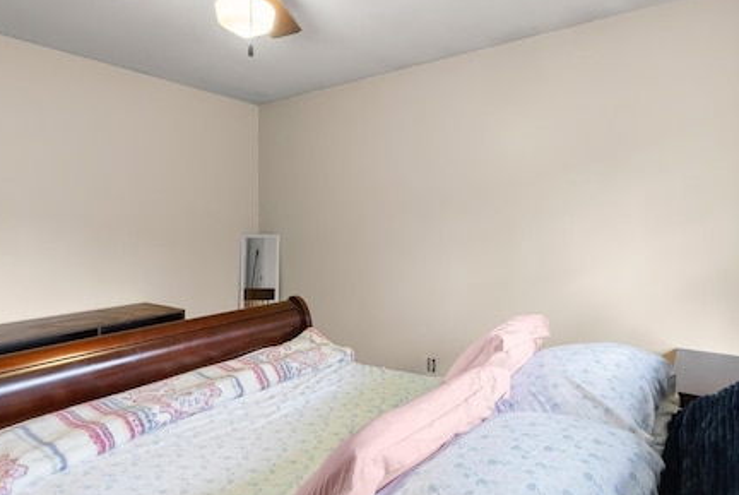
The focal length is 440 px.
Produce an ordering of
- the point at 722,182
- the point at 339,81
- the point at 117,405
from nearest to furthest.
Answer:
the point at 117,405
the point at 722,182
the point at 339,81

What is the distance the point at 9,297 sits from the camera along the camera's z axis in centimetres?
281

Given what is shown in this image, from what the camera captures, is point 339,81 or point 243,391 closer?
point 243,391

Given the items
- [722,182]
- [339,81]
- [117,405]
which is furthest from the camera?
[339,81]

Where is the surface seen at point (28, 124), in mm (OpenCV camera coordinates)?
(-2137, -780, 2846)

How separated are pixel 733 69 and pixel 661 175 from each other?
567mm

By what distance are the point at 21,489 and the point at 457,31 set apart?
275cm

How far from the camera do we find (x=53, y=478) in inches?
53.2

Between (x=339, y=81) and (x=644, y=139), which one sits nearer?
(x=644, y=139)

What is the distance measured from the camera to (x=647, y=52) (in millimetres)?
2250

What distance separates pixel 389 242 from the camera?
332 cm

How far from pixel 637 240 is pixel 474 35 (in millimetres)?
1497

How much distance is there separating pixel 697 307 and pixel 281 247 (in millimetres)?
3050

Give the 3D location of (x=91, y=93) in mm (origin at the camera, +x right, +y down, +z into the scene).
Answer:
(-1915, -1072, 3112)

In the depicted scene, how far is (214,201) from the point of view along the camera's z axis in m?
3.88

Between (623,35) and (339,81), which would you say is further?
(339,81)

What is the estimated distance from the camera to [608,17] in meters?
2.35

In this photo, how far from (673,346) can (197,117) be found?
370cm

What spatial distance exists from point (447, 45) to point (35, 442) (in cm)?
276

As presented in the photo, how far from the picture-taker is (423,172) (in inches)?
123

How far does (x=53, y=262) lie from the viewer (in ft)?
9.79

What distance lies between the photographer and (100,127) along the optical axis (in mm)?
3168

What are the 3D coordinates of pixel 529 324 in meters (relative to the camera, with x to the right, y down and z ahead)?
(0.68, 0.32, 1.86)
